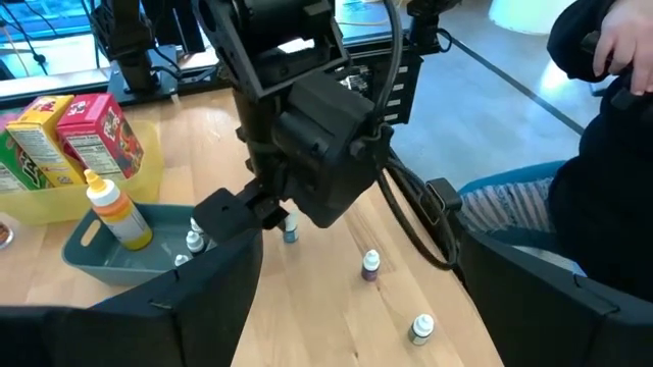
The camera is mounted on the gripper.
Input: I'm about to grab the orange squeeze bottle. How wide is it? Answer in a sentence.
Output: My estimate is 3.9 cm.
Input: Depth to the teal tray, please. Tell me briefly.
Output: About 37.0 cm.
